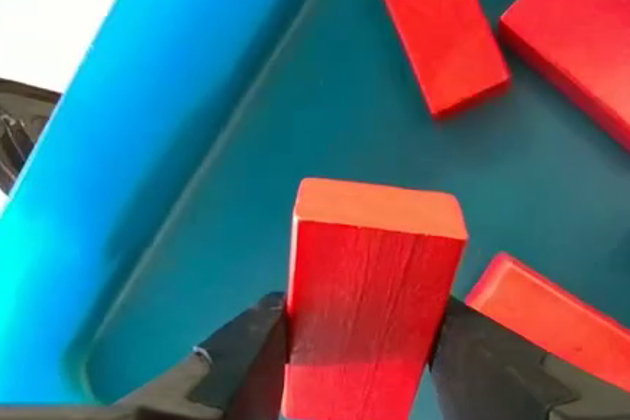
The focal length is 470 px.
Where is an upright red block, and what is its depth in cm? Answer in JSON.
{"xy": [367, 317], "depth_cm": 9.4}
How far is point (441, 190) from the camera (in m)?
0.154
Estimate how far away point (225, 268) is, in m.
0.179
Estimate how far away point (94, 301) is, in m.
0.187
